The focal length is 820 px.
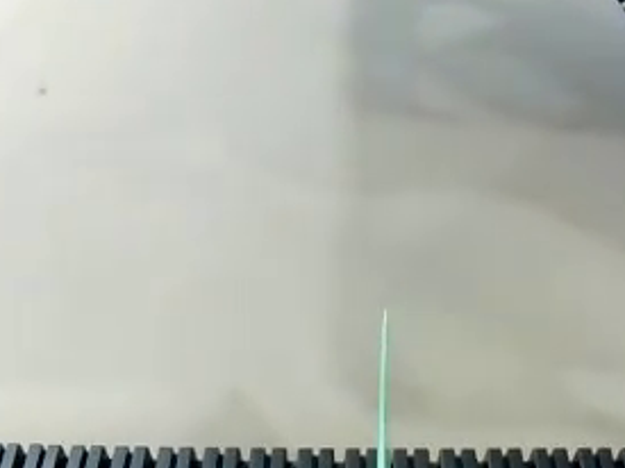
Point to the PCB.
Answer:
(382,419)

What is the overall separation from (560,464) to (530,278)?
0.380 feet

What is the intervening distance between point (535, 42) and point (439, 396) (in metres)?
0.329

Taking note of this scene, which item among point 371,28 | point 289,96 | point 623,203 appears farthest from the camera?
point 371,28

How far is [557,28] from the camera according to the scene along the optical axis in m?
0.566

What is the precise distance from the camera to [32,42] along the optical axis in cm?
58.7

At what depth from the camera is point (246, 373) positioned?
32.1 centimetres

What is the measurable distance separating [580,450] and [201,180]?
0.245m

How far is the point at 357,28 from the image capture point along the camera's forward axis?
0.565 m

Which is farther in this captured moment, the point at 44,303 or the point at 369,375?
the point at 44,303

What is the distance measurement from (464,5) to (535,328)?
341 mm

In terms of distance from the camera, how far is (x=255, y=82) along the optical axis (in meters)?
0.509

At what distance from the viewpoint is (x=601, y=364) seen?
315mm

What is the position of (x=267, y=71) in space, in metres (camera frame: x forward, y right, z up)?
(0.519, -0.030, 0.105)

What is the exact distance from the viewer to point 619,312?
337 mm

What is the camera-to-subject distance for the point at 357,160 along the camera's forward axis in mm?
436

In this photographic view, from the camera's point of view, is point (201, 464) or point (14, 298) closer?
point (201, 464)

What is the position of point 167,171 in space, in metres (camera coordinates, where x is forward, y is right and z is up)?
(0.437, -0.078, 0.035)
